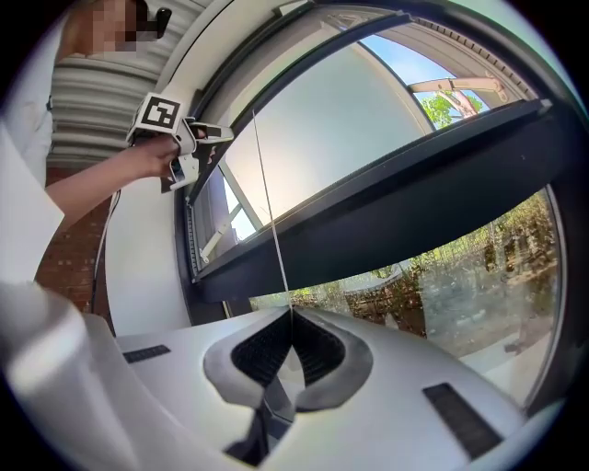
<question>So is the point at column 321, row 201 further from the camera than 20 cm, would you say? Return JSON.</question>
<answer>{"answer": false}</answer>
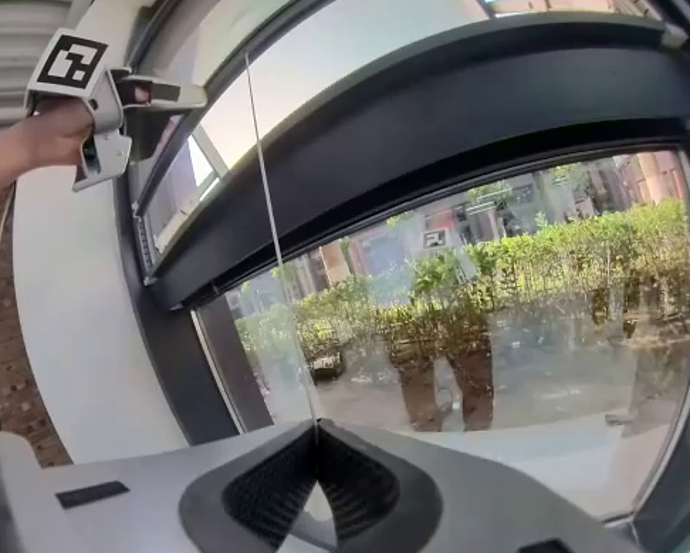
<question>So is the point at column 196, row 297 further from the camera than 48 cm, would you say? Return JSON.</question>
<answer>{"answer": false}</answer>
